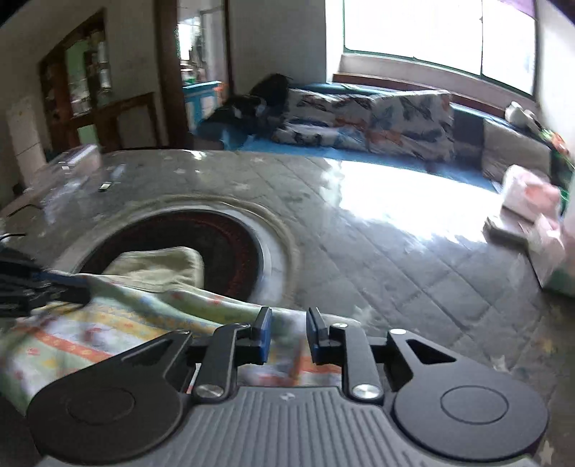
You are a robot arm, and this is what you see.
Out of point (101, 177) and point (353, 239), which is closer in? Point (353, 239).
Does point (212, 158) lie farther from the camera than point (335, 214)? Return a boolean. True
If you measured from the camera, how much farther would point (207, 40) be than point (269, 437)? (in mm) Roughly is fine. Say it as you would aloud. Three thousand seventeen millimetres.
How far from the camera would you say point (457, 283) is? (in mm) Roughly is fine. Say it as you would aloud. Two hundred twenty-one millimetres.
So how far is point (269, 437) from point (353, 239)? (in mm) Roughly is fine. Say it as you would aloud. Two hundred fifty-two millimetres.
